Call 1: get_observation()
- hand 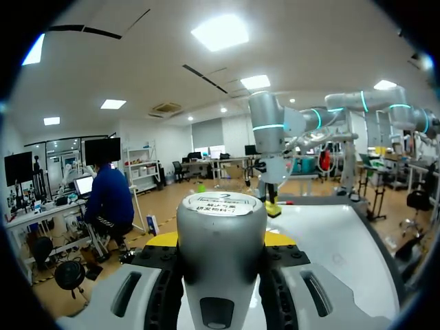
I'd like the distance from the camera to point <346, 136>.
The camera is 1.40 m from point <346, 136>.
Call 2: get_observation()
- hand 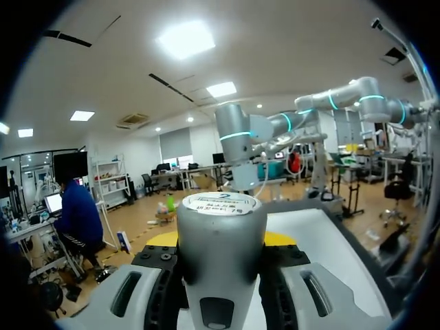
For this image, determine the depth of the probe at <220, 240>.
The probe at <220, 240> sits about 0.06 m away.
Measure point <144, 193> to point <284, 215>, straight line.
About 5.57 m.
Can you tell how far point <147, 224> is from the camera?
It's roughly 2.44 m from the lens.
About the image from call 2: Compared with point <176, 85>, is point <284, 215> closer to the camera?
yep
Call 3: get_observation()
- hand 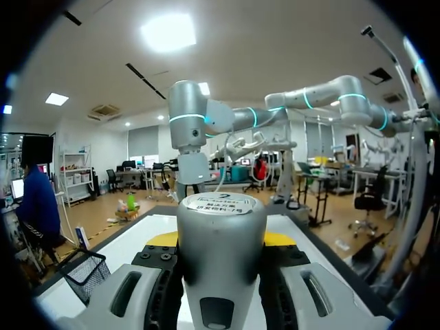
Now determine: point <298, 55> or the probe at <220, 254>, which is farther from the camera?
point <298, 55>
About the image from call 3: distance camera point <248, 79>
It's roughly 2.59 m from the lens.
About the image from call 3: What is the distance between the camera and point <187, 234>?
Approximately 0.07 m.
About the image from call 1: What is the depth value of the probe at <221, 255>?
Looks like 0.06 m.
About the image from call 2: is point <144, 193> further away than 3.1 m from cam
yep
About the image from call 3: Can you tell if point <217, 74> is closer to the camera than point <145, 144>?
yep
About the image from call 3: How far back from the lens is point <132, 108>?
About 3.33 m from the camera.
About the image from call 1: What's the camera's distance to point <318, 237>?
Roughly 0.37 m.
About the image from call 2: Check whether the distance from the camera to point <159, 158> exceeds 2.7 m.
yep
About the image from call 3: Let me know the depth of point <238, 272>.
The depth is 0.06 m.
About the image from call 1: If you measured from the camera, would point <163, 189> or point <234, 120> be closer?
It's point <163, 189>.
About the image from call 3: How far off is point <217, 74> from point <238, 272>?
Just about 3.00 m.
